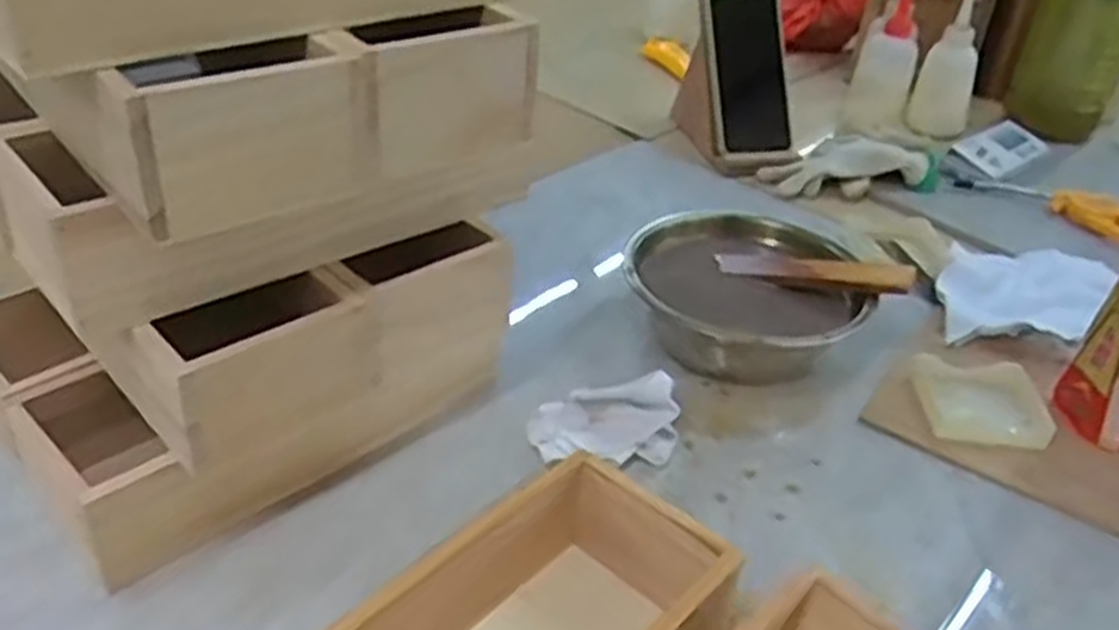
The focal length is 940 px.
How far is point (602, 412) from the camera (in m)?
0.562
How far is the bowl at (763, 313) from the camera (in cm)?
68.3
